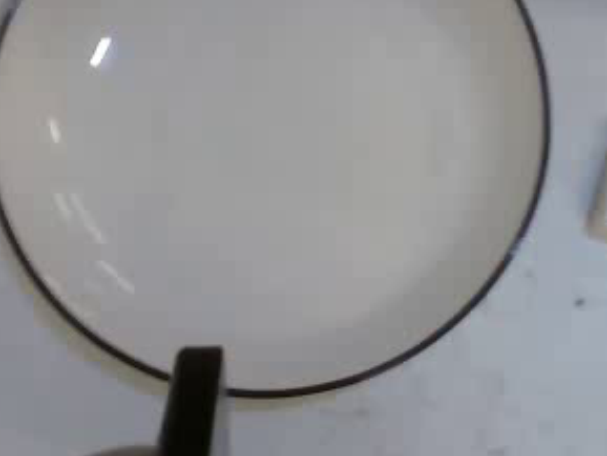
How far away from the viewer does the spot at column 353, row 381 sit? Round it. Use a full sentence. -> The camera is separated from the spot at column 353, row 381 by 0.41 m.
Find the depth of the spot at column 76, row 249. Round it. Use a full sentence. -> As far as I can tell, the spot at column 76, row 249 is 0.42 m from the camera.
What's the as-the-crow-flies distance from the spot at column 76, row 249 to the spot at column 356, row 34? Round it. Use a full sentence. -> Measured point to point, the spot at column 76, row 249 and the spot at column 356, row 34 are 0.12 m apart.
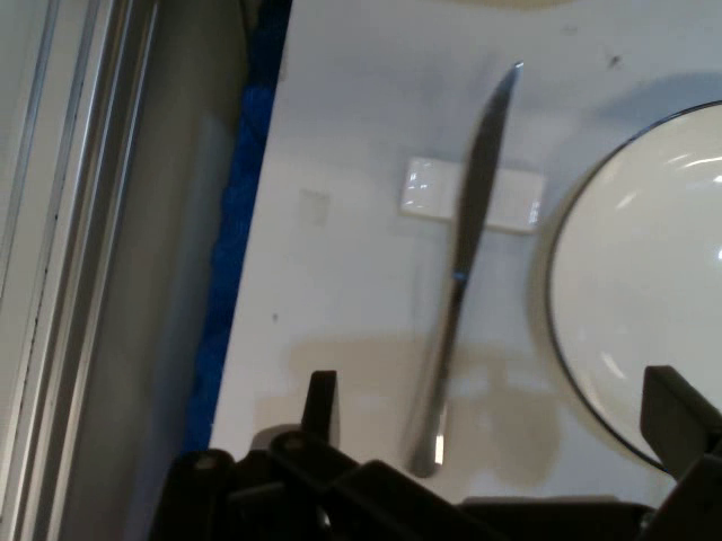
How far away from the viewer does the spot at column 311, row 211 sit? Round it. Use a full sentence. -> The camera is separated from the spot at column 311, row 211 by 0.40 m.
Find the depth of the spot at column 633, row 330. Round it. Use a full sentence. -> As far as I can tell, the spot at column 633, row 330 is 0.35 m from the camera.
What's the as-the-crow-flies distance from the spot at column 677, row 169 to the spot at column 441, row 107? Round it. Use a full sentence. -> Measured point to point, the spot at column 677, row 169 and the spot at column 441, row 107 are 0.13 m apart.
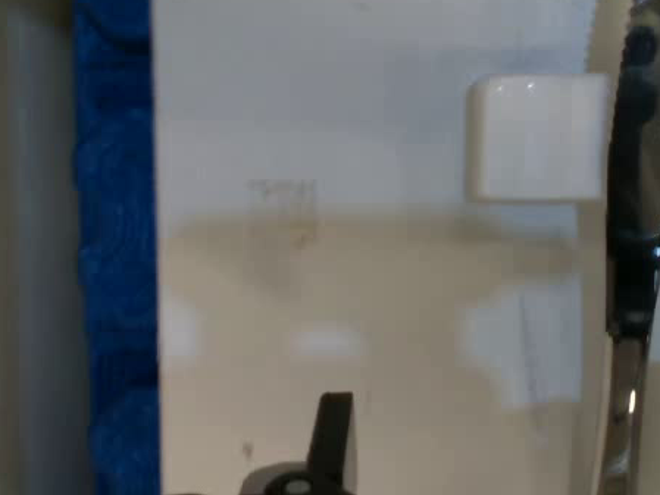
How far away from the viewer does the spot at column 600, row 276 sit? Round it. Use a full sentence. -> The camera is separated from the spot at column 600, row 276 by 0.23 m.
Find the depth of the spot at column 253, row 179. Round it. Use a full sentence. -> As far as I can tell, the spot at column 253, row 179 is 0.25 m from the camera.
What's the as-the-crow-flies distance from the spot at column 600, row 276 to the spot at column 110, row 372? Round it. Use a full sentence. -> Measured point to point, the spot at column 600, row 276 and the spot at column 110, row 372 are 0.35 m apart.
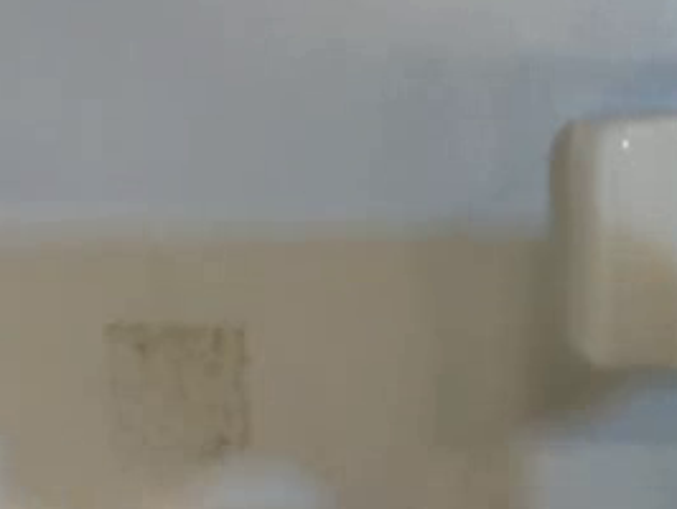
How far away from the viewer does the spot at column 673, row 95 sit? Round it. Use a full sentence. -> The camera is separated from the spot at column 673, row 95 by 0.20 m.
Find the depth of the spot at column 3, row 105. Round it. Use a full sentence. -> As far as I can tell, the spot at column 3, row 105 is 0.21 m from the camera.
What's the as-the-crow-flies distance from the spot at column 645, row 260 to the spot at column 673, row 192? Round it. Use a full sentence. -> Measured point to point, the spot at column 645, row 260 and the spot at column 673, row 192 are 0.01 m apart.
